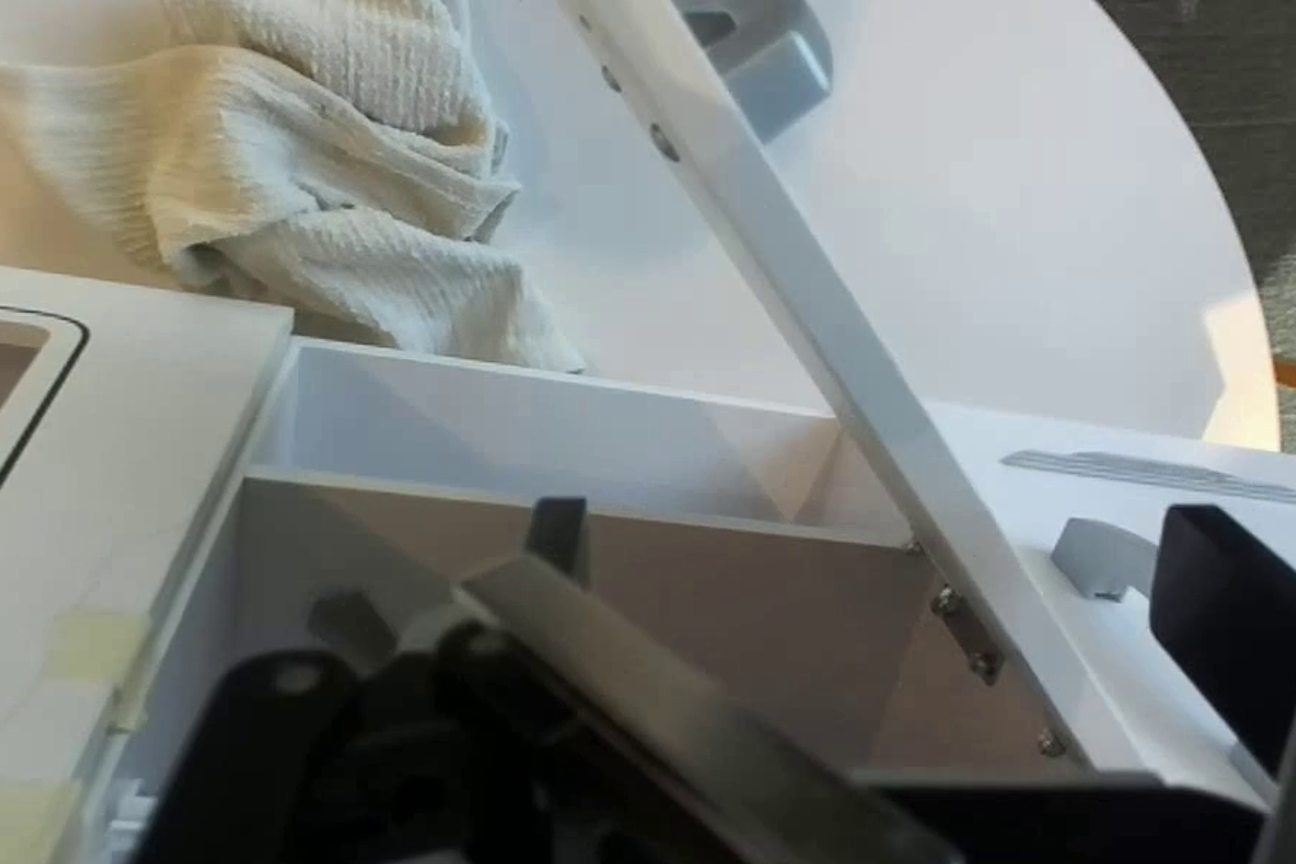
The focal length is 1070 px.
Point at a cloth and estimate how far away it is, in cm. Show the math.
Position in the image: (280, 154)
Edge pixels: (119, 247), (507, 131)
Apparent size = √((507 − 119)² + (247 − 131)²) = 405 px
True size ≈ 16.7 cm
Distance from the camera = focal length × true size ÷ apparent size = 1070 × 16.7 ÷ 405 = 44.1 cm
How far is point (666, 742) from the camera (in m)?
0.09
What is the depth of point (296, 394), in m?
0.43
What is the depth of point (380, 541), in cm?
34.6
